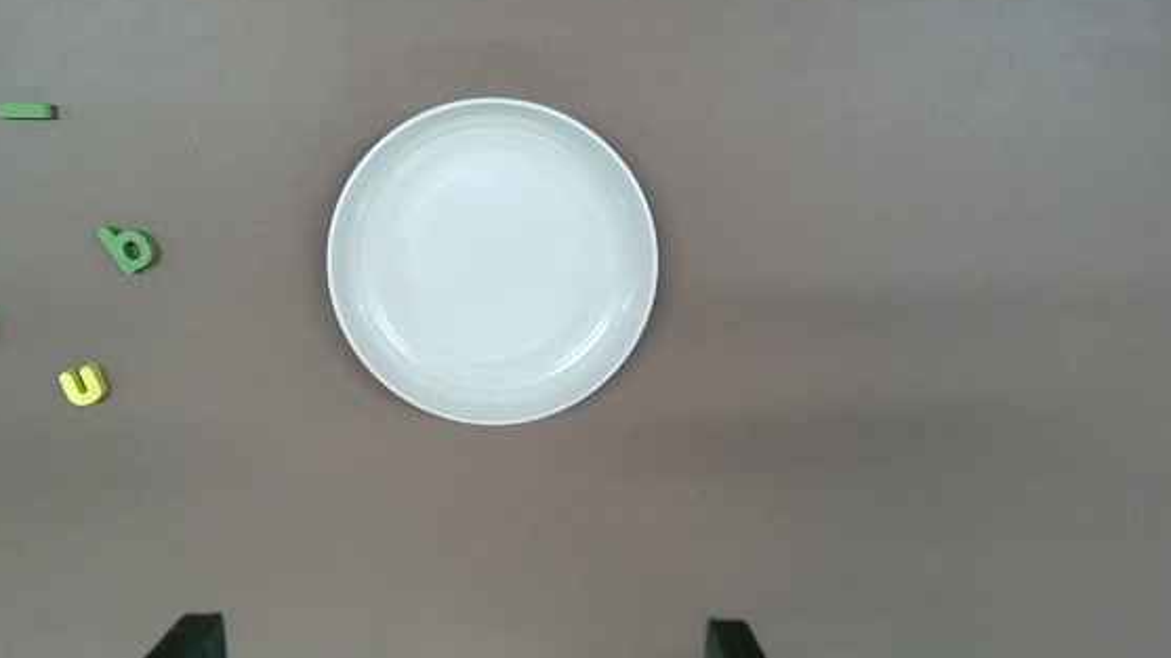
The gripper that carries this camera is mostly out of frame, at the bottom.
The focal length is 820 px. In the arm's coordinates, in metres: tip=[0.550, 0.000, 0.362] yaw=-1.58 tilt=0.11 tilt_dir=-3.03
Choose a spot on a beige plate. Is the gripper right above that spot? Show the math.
Beige plate: at (490, 259)
Spot straight below the gripper: (495, 306)
Offset right in the picture ≈ -0.002 m
Offset up in the picture ≈ 0.029 m
Picture right, in the arm's axes = (cos(yaw), sin(yaw)) = (cos(-1.58), sin(-1.58)) = (-0.009, -1.000)
Picture up, in the arm's axes = (-sin(yaw), cos(yaw)) = (1.000, -0.009)
Move = offset right · picture right + offset up · picture up = -0.002 · (-0.009, -1.000) + 0.029 · (1.000, -0.009) = (0.029, 0.002) m
Target = tip + move = (0.550, 0.000) + (0.029, 0.002) = (0.579, 0.002) m
Distance to move = √(0.029² + 0.002²) = 0.029 m
Lined up (within 0.02 m)? 0.029 ≥ 0.02, so no
